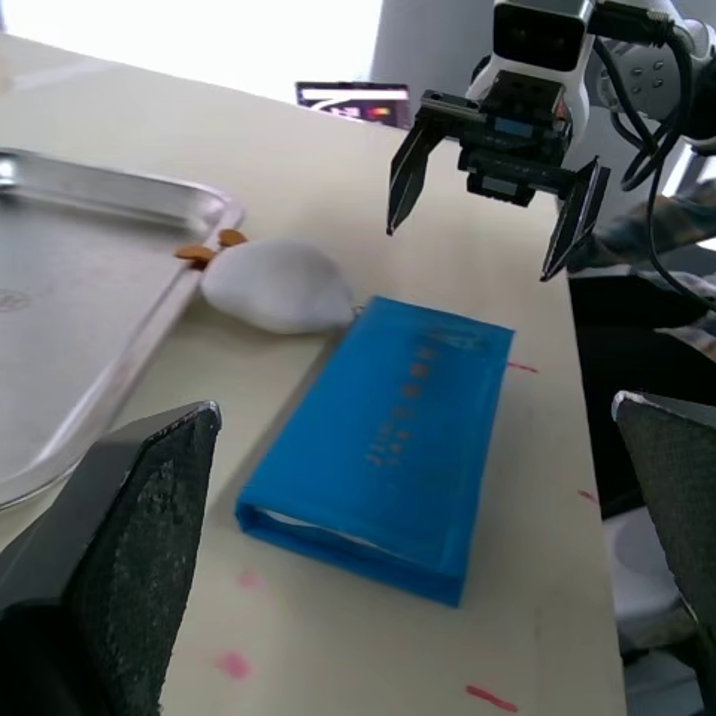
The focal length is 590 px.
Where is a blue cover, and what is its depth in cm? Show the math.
Location: (367, 484)
Opposite edges: (294, 414), (483, 468)
Apparent size = √((483 - 294)² + (468 - 414)²) = 197 px
Real size ≈ 8.1 cm
Distance from the camera = focal length · real size / apparent size = 590 · 8.1 / 197 = 24.3 cm
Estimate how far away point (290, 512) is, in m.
0.207
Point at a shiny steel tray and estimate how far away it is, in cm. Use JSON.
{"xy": [36, 282], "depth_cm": 33.2}
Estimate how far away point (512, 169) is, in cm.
32.4
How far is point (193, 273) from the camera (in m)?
0.326
